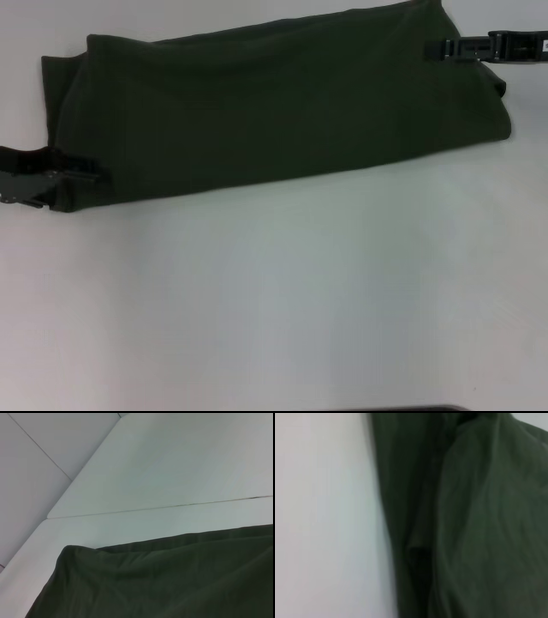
Input: Could you check which is nearer to the camera, the spot at pixel (114, 441) or the table at (179, 468)? Answer in a sentence.
Output: That would be the table at (179, 468).
Input: What depth does the camera see the spot at pixel (189, 445) at? Answer in a sentence.
Output: It's roughly 0.623 m from the lens.
Input: Could you check which is nearer to the camera, the spot at pixel (84, 496) or the spot at pixel (154, 536)? Tell me briefly.
Output: the spot at pixel (154, 536)
Input: How much distance separates the camera from the spot at pixel (205, 512)? Answer in a sentence.
Output: I'd say 0.434 m.
Input: Please report the distance between the lens and the spot at pixel (183, 607). Tell me briefly.
Output: Depth: 0.338 m.
Input: What's the 3D distance the spot at pixel (183, 607) to the table at (179, 468)? Tell me briefly.
Output: Roughly 0.330 m.
